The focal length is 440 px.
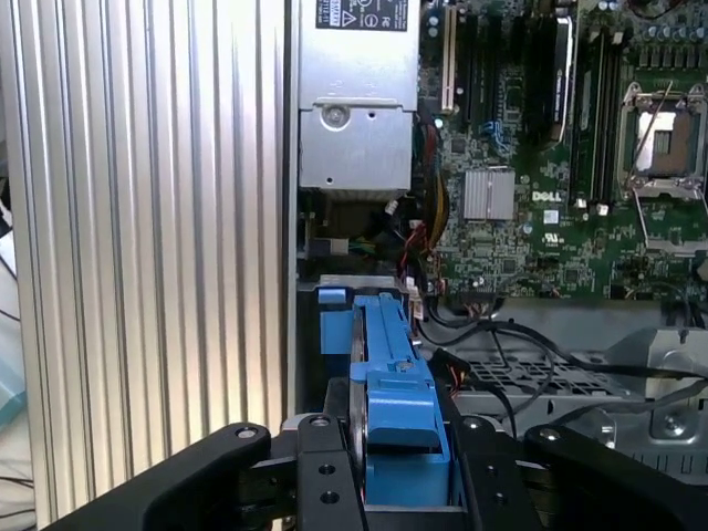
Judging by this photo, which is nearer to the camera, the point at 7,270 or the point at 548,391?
the point at 548,391

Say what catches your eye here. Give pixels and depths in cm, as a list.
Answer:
- grey power supply [354, 100]: 24.2 cm
- motherboard [520, 221]: 39.3 cm

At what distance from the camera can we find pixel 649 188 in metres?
0.386

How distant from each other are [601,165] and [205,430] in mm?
456

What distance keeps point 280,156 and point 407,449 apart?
34.4 cm

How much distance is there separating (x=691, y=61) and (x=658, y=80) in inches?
1.22

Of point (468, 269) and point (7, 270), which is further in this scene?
point (7, 270)

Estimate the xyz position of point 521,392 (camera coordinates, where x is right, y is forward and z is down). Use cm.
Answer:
(12.9, 33.7, 9.4)

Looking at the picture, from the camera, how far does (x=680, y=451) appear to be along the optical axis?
332 millimetres

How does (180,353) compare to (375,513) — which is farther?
(180,353)

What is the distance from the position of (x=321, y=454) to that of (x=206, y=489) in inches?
1.01

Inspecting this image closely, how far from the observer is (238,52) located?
401 millimetres

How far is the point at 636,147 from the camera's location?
38.8 cm

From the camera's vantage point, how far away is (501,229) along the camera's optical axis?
0.397 meters

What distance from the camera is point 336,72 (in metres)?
0.241

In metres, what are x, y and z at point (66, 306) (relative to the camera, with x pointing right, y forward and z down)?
(-0.288, 0.433, 0.036)

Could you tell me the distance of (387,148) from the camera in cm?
24.7

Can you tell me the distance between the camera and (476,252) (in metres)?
0.399
